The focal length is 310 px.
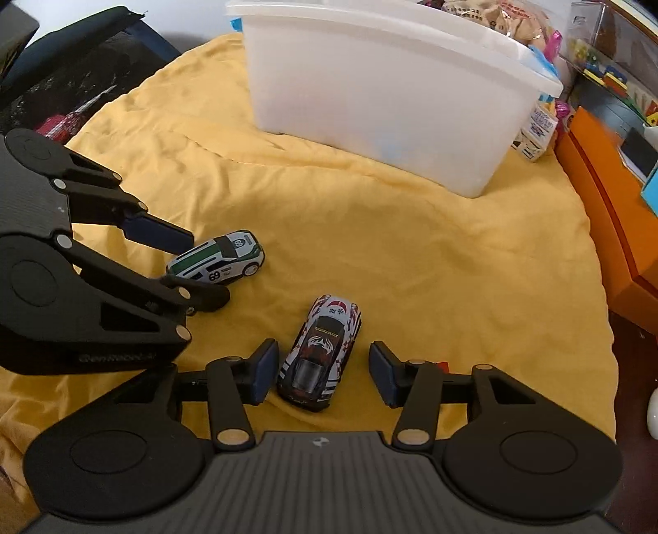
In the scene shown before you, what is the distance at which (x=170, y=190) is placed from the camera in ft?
0.718

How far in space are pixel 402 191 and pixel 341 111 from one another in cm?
8.8

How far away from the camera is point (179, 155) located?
0.243 metres

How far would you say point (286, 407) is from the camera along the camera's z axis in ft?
0.466

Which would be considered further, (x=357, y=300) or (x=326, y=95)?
(x=326, y=95)

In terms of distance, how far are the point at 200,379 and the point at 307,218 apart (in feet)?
0.493

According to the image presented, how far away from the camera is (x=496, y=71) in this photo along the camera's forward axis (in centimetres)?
14.8

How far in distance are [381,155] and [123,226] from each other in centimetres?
21.5

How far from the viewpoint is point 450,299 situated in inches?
7.34

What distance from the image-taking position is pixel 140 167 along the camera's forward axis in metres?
0.233

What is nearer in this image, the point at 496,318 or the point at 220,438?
the point at 220,438

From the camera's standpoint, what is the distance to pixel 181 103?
0.991 feet

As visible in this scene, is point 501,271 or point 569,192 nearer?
point 501,271

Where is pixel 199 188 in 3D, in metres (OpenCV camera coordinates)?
(-0.100, -0.069, 0.221)

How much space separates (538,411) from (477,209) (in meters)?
0.218

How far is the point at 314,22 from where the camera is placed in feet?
0.544

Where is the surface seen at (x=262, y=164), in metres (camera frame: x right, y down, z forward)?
(-0.053, -0.094, 0.240)

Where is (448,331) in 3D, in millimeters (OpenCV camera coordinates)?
(75, 33, 174)

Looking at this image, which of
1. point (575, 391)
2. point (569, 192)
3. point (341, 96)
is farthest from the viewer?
point (569, 192)

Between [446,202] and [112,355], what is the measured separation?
246 mm

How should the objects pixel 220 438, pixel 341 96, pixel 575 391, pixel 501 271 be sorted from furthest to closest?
1. pixel 341 96
2. pixel 501 271
3. pixel 575 391
4. pixel 220 438

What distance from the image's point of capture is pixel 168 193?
0.217 meters
